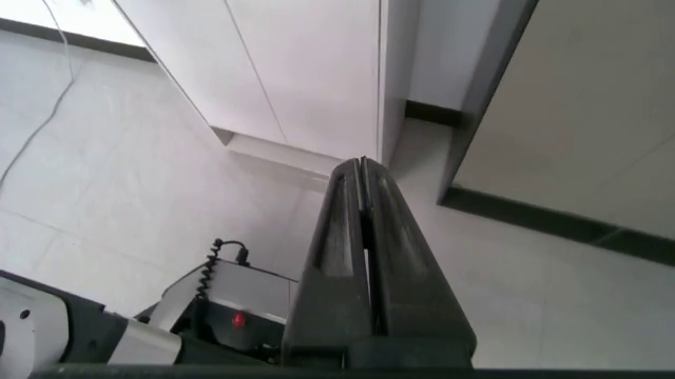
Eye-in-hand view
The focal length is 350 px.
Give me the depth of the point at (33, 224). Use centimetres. 110.0
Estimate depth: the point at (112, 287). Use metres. 1.035
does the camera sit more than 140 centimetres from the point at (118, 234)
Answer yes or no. No
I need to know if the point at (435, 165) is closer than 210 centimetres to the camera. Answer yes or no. Yes
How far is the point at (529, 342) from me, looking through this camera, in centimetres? 93.0
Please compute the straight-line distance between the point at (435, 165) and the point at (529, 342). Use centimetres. 55.3
